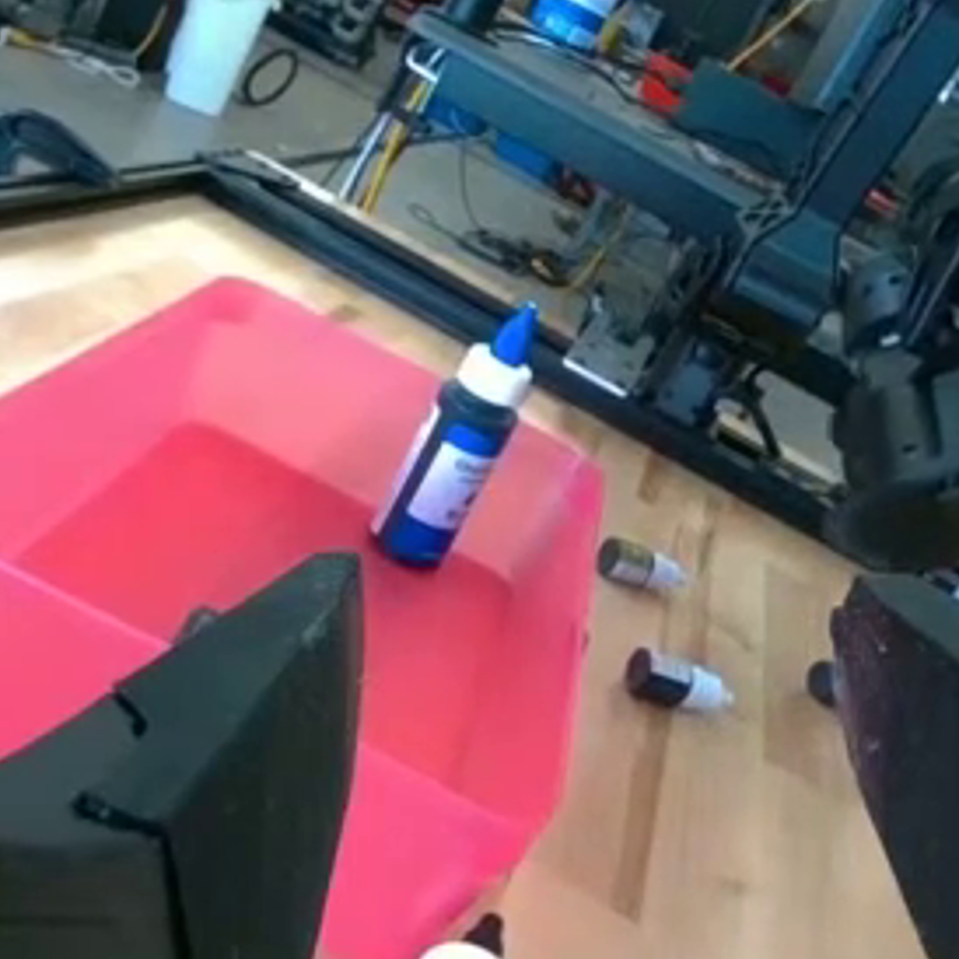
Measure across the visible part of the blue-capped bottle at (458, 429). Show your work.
True size: about 3.2 cm
Edge pixels: (427, 414), (502, 452)
Size in the image = sqrt((502 - 427)^2 + (452 - 414)^2) = 84 px
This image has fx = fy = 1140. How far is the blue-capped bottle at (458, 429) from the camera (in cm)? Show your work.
Depth = focal length * true size / size in the image = 1140 * 3.2 / 84 = 43.4 cm
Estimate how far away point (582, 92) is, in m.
1.012
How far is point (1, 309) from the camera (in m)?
0.471
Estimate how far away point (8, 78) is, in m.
2.675
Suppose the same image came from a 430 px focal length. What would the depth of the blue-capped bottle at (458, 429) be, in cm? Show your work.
Depth = focal length * true size / size in the image = 430 * 3.2 / 84 = 16.4 cm
